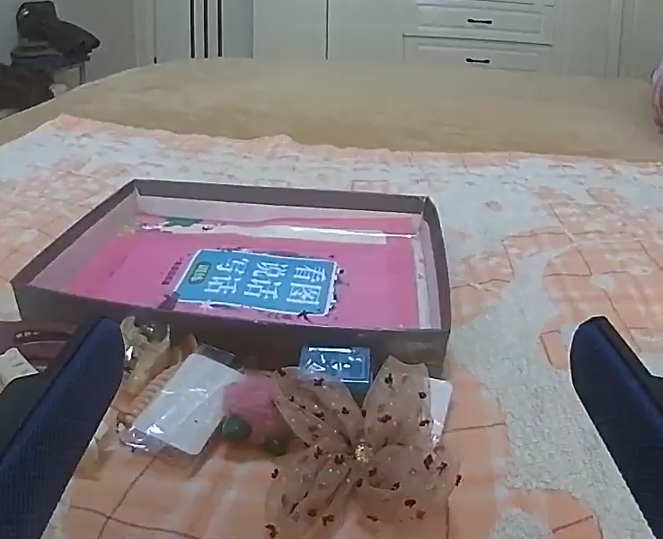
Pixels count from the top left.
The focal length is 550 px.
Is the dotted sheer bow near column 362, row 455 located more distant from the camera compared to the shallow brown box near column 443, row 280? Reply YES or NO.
NO.
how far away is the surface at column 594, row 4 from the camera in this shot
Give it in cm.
239.7 cm or so.
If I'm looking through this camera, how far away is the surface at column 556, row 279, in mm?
440 mm from the camera.
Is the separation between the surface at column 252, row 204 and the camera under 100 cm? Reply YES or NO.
YES.
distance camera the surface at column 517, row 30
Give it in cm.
The depth is 253.1 cm.
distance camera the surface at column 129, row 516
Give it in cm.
The camera is 23.0 cm from the surface at column 129, row 516.
